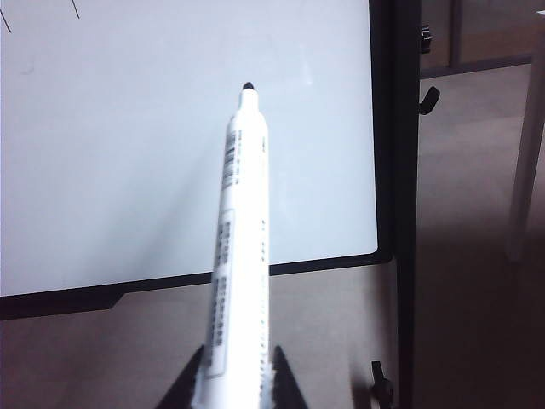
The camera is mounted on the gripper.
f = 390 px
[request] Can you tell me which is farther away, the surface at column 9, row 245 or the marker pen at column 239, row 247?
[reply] The surface at column 9, row 245
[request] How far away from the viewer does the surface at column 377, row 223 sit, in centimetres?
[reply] 41.6 cm
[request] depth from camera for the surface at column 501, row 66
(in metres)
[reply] 2.811 m
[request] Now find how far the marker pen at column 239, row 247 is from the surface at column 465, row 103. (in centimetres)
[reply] 270.8 cm
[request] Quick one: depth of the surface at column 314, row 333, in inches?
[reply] 47.1 in
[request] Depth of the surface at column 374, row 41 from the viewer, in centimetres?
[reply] 31.8 cm
